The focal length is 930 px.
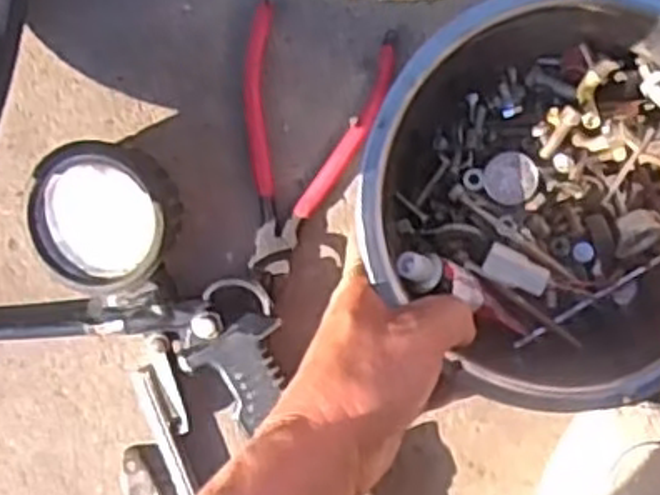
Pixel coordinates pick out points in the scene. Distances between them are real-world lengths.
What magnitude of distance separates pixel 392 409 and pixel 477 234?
115 mm

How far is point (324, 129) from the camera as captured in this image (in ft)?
1.58

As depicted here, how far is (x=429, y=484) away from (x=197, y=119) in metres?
0.23

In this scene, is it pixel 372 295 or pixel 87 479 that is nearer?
pixel 372 295

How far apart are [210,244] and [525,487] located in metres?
0.21

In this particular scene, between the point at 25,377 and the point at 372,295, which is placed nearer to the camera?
the point at 372,295

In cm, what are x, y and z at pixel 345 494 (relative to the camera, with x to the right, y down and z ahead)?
(0.6, 9.6, 36.8)

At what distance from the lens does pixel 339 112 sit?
1.579 ft

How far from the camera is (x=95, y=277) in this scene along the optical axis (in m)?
0.46

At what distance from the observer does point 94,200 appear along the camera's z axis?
1.474ft

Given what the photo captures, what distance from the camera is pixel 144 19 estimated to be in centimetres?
47.8

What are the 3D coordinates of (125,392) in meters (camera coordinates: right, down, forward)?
(-0.107, 0.076, 0.496)

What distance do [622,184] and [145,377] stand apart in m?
0.26

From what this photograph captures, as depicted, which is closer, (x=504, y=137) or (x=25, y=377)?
(x=504, y=137)

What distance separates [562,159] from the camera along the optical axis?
0.43m

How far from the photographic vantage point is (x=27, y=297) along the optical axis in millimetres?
490

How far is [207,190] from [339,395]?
16.5 cm

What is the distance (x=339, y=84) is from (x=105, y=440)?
0.22m

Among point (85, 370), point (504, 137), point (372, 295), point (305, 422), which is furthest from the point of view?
point (85, 370)

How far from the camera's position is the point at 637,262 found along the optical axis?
459mm

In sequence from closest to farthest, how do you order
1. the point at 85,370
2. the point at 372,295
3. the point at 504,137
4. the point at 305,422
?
the point at 305,422 < the point at 372,295 < the point at 504,137 < the point at 85,370

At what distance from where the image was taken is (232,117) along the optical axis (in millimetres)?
481

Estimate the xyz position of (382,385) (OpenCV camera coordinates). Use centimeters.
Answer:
(2.1, 5.4, 36.7)
